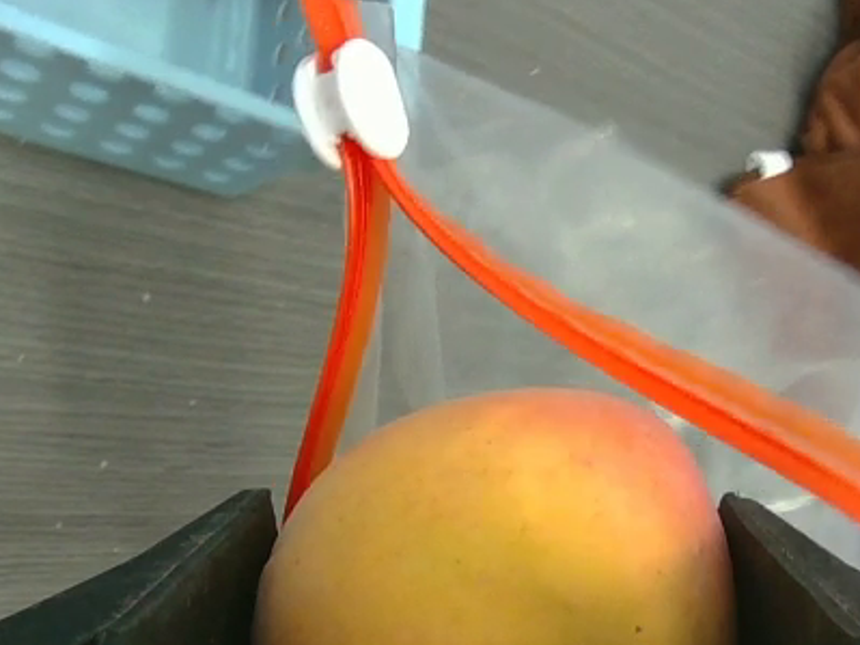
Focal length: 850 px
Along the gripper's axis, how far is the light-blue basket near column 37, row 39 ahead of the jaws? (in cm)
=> roughly 8.7 cm
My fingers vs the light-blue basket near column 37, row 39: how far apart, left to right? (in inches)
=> left by 3.7 in
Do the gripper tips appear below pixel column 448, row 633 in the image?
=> no
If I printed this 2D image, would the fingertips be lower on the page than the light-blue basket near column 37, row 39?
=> yes
